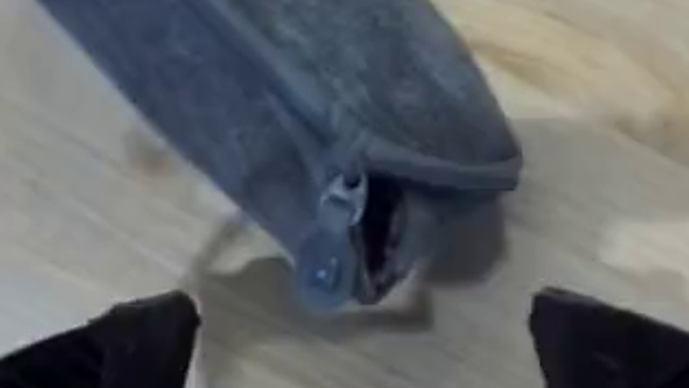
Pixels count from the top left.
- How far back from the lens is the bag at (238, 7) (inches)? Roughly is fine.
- It's roughly 8 in from the lens.
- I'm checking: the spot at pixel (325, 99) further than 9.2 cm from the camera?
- Yes.
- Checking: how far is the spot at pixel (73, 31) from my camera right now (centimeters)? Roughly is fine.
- Close to 27 cm.
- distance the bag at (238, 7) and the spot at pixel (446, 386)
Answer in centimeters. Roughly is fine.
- Just about 16 cm.
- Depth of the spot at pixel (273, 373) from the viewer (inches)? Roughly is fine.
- Its depth is about 12 in.
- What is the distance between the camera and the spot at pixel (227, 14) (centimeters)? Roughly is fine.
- It's about 21 cm away.
